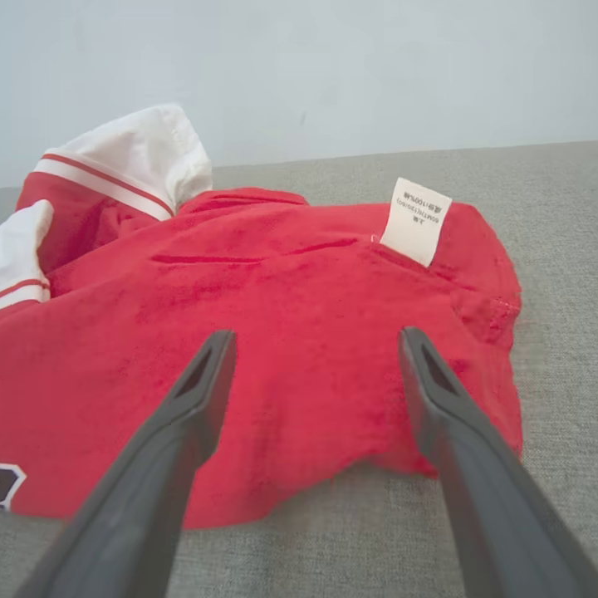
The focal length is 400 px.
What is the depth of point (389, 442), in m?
0.143
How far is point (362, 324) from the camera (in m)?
0.163
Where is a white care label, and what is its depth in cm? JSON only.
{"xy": [420, 204], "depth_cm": 17.7}
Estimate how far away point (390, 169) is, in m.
0.362
